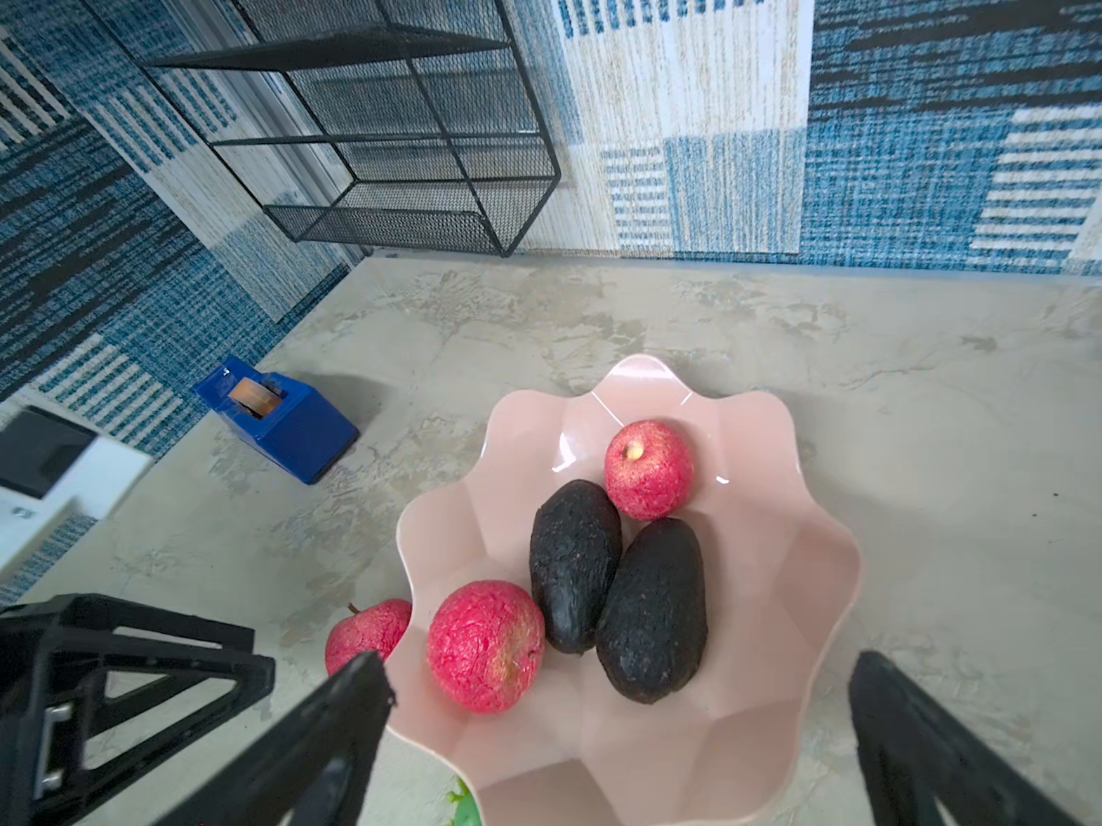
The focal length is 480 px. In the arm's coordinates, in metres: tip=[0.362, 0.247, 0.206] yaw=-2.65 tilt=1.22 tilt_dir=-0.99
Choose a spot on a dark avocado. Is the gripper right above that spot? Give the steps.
Dark avocado: at (651, 627)
Going straight down, the gripper lands at: (693, 786)
Offset right in the picture ~ -0.012 m
Offset up in the picture ~ 0.058 m
Picture right, in the arm's axes = (cos(yaw), sin(yaw)) = (cos(-2.65), sin(-2.65)) = (-0.882, -0.472)
Picture up, in the arm's axes = (-sin(yaw), cos(yaw)) = (0.472, -0.882)
Move = offset right * picture right + offset up * picture up = -0.012 * (-0.882, -0.472) + 0.058 * (0.472, -0.882) = (0.038, -0.045) m
Goal = tip + move = (0.362, 0.247) + (0.038, -0.045) = (0.400, 0.202) m
Length of the move = sqrt(0.038**2 + (-0.045)**2) = 0.059 m
Lined up (within 0.02 m)? 0.059 >= 0.02, so no
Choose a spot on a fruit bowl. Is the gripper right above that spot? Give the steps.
Fruit bowl: at (586, 767)
Going straight down, the gripper lands at: (693, 786)
Offset right in the picture ~ -0.052 m
Offset up in the picture ~ 0.011 m
Picture right, in the arm's axes = (cos(yaw), sin(yaw)) = (cos(-2.65), sin(-2.65)) = (-0.882, -0.472)
Picture up, in the arm's axes = (-sin(yaw), cos(yaw)) = (0.472, -0.882)
Move = offset right * picture right + offset up * picture up = -0.052 * (-0.882, -0.472) + 0.011 * (0.472, -0.882) = (0.051, 0.015) m
Goal = tip + move = (0.362, 0.247) + (0.051, 0.015) = (0.413, 0.262) m
Length of the move = sqrt(0.051**2 + 0.015**2) = 0.053 m
Lined up (within 0.02 m)? 0.053 >= 0.02, so no
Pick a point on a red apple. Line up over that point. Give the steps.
Red apple: at (647, 466)
Going straight down, the gripper lands at: (693, 786)
Offset right in the picture ~ -0.009 m
Offset up in the picture ~ 0.138 m
Picture right, in the arm's axes = (cos(yaw), sin(yaw)) = (cos(-2.65), sin(-2.65)) = (-0.882, -0.472)
Picture up, in the arm's axes = (-sin(yaw), cos(yaw)) = (0.472, -0.882)
Move = offset right * picture right + offset up * picture up = -0.009 * (-0.882, -0.472) + 0.138 * (0.472, -0.882) = (0.073, -0.117) m
Goal = tip + move = (0.362, 0.247) + (0.073, -0.117) = (0.435, 0.130) m
Length of the move = sqrt(0.073**2 + (-0.117)**2) = 0.138 m
Lined up already (within 0.02 m)? 0.138 >= 0.02, so no
